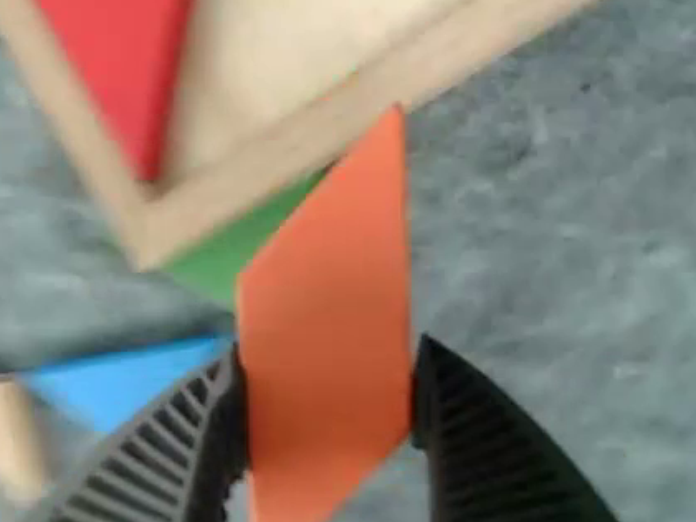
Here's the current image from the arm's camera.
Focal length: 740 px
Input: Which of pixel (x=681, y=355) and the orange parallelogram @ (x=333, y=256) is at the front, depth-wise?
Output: the orange parallelogram @ (x=333, y=256)
